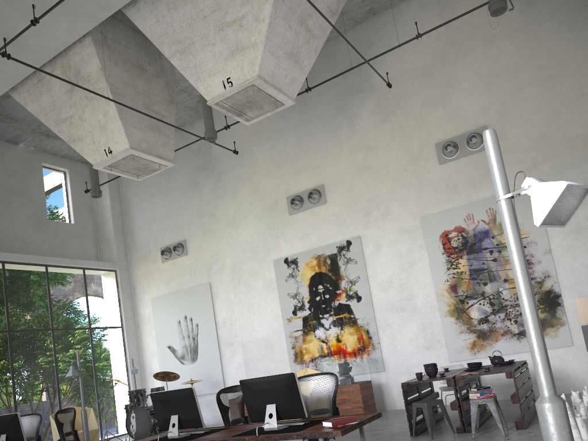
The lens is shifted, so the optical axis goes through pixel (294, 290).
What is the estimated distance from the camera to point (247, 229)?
12.9 metres

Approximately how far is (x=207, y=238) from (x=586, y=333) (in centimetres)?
956

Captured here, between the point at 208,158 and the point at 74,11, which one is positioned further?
the point at 208,158

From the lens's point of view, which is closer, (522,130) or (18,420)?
(18,420)

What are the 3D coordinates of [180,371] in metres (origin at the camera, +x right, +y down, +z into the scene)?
(-3.27, 2.31, 14.47)

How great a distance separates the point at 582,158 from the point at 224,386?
9774 millimetres

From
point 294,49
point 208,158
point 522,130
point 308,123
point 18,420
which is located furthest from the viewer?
point 208,158

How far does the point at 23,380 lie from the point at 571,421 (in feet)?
94.8

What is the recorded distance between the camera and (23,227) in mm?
13894

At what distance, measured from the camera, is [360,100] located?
1133cm

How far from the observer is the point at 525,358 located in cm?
942

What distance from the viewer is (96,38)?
9427 mm

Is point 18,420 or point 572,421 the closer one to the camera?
point 572,421

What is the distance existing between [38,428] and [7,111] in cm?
801

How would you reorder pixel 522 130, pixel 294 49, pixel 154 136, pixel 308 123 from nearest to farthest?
1. pixel 294 49
2. pixel 522 130
3. pixel 154 136
4. pixel 308 123

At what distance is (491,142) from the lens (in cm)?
193

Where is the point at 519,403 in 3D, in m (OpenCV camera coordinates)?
(3.00, 1.50, 6.70)

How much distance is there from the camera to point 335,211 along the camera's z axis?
11.6 metres

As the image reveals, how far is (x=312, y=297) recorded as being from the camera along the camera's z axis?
11.8 meters

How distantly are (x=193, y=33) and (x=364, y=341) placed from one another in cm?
685

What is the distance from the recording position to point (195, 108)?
13.9 m

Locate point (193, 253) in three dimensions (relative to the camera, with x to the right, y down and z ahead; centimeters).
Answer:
(-286, -106, 1438)

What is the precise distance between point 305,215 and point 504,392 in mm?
5787
